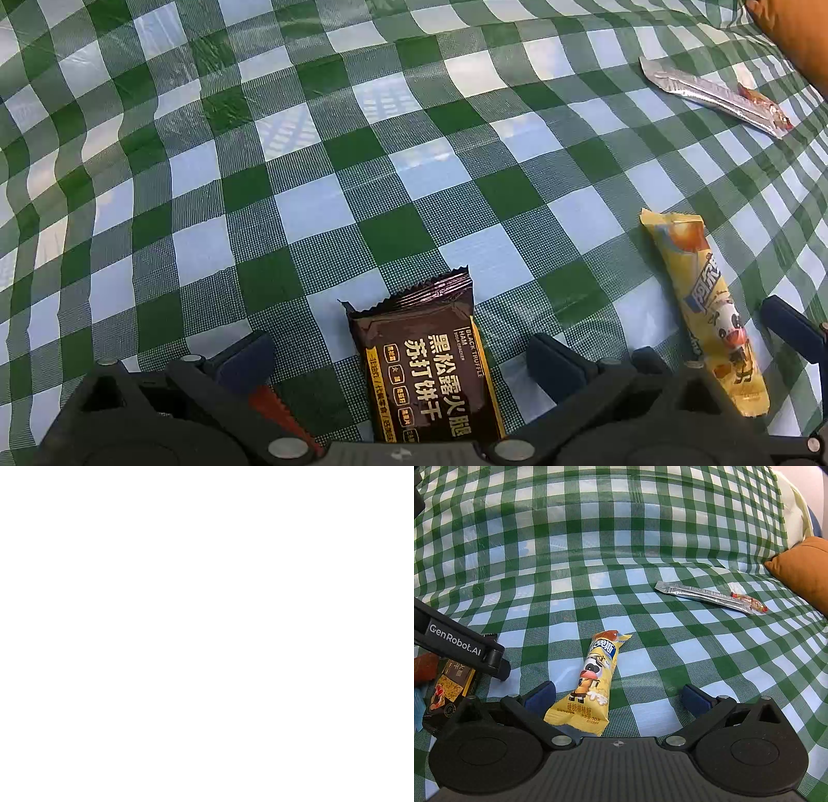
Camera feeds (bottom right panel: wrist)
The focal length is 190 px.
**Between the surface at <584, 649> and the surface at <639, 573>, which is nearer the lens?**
the surface at <584, 649>

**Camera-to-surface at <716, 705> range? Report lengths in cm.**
7.8 cm

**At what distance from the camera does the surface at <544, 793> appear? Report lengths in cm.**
3.3 cm

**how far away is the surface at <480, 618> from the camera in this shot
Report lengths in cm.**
21.3 cm

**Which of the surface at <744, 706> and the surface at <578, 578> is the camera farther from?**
the surface at <578, 578>

